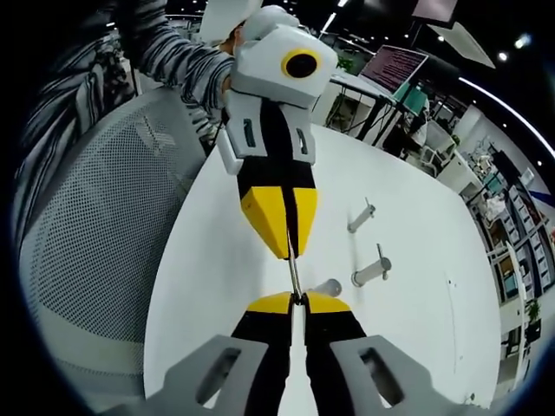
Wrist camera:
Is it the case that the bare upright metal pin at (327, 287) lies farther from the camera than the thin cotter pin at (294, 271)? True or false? True
